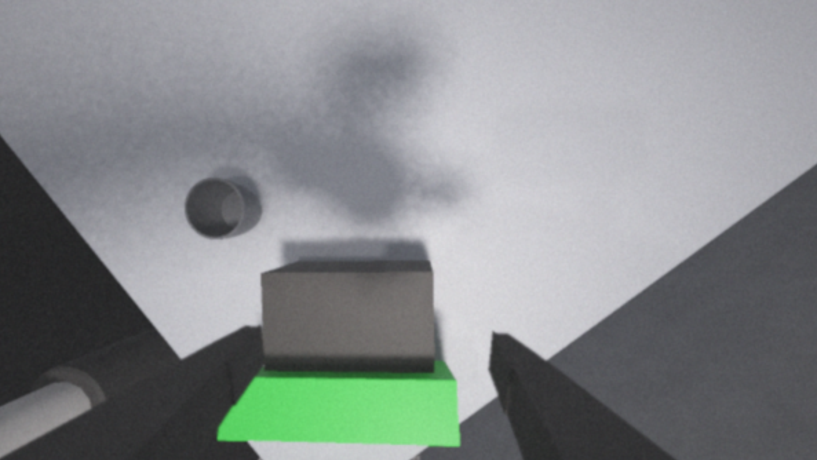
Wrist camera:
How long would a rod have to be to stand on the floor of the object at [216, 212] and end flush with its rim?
approximately 42 mm
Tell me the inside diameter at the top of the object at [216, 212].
approximately 52 mm
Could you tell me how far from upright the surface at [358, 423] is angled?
approximately 72°
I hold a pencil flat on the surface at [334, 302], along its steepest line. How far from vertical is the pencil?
approximately 90°
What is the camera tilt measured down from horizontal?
approximately 87°
